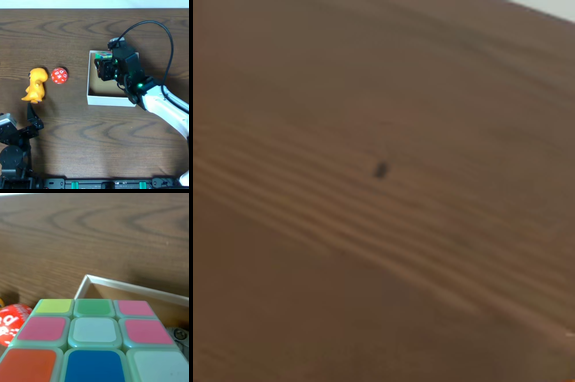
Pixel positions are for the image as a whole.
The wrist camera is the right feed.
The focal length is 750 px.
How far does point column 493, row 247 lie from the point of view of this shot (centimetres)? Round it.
around 38cm

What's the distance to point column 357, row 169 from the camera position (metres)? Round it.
around 0.42m

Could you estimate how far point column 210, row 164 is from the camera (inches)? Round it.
around 16in

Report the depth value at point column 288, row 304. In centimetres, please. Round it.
around 34cm

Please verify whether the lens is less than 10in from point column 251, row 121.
nope

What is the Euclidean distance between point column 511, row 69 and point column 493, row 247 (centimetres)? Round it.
around 20cm

